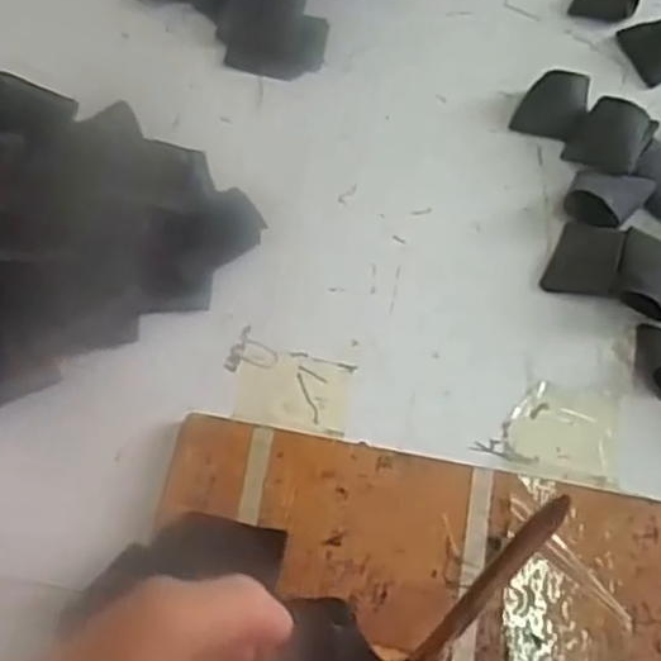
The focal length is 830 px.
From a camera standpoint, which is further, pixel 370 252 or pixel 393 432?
pixel 370 252

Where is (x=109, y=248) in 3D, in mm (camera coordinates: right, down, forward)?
(-111, -41, 419)

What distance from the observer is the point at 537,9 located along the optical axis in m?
0.53

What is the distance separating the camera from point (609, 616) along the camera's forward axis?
0.35 metres

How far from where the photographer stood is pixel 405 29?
0.51 m

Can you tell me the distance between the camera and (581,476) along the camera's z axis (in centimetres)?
39.1

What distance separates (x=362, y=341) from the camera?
1.370 feet

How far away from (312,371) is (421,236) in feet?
0.32

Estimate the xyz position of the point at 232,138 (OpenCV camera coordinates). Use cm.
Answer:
(-5.5, -10.8, 46.9)

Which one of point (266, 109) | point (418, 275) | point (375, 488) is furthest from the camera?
point (266, 109)

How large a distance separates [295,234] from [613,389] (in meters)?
0.18

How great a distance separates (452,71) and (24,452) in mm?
324

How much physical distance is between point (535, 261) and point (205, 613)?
286 mm

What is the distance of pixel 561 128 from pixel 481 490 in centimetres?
22.0

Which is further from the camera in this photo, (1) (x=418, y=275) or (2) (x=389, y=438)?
(1) (x=418, y=275)

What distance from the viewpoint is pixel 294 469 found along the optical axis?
1.236 feet

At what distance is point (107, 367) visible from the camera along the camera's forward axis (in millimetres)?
405

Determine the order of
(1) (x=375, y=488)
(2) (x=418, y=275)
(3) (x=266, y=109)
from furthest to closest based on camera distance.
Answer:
(3) (x=266, y=109)
(2) (x=418, y=275)
(1) (x=375, y=488)

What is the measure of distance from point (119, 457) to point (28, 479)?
4.2 centimetres

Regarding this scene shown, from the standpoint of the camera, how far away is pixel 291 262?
434 mm

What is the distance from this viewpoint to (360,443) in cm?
38.5

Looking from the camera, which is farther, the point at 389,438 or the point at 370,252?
the point at 370,252

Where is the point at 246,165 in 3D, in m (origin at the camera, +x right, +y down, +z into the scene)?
(-0.046, -0.091, 0.460)
